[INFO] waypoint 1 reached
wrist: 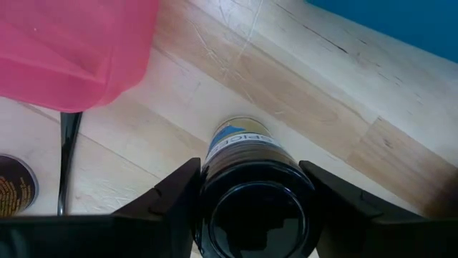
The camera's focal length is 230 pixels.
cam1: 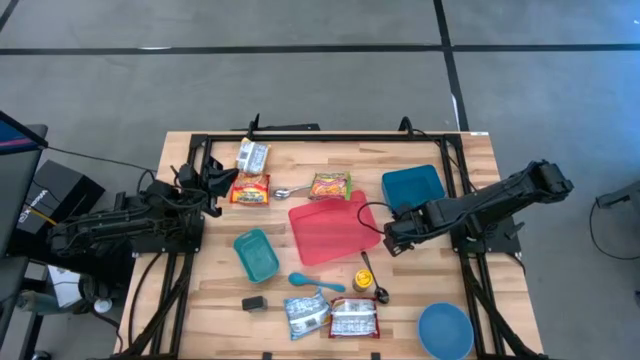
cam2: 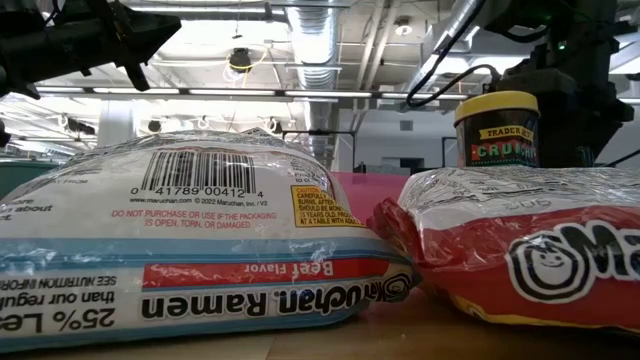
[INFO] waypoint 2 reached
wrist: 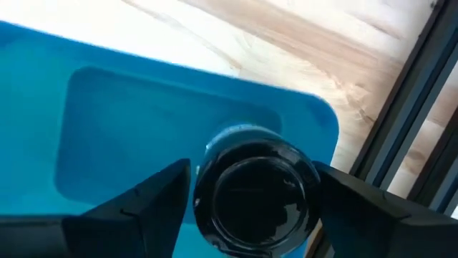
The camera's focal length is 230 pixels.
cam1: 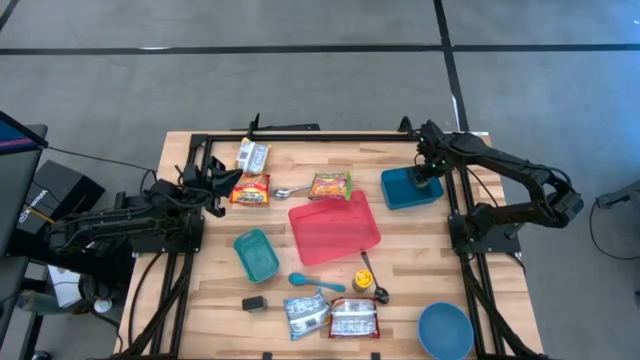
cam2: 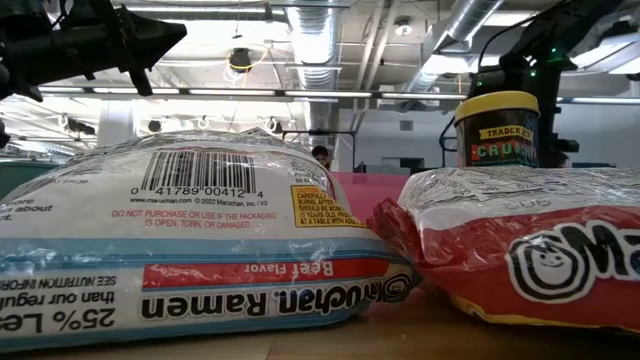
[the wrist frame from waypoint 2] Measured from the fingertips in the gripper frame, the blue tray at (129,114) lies 8.8 cm left, 0.4 cm up and 7.7 cm forward.
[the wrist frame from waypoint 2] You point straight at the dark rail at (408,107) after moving 11.8 cm right and 1.3 cm up.
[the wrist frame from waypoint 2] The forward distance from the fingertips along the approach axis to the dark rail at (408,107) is 6.6 cm.
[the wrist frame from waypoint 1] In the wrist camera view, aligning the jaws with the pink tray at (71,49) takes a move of 12.2 cm left and 5.2 cm up.
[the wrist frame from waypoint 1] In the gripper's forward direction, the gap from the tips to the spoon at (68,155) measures 6.4 cm.
